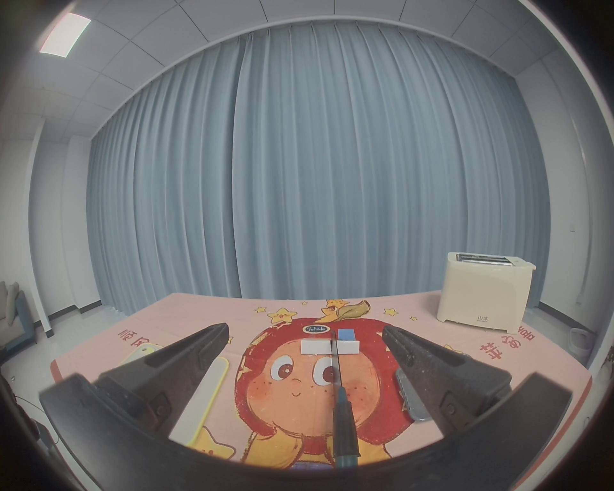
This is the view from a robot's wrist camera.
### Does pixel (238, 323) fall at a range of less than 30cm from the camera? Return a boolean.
false

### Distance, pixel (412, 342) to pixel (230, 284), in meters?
1.132m

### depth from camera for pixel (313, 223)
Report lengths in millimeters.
926mm

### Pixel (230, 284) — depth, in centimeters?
102.9cm

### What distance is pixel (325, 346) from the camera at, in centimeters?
29.3cm

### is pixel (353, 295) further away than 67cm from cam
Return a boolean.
true

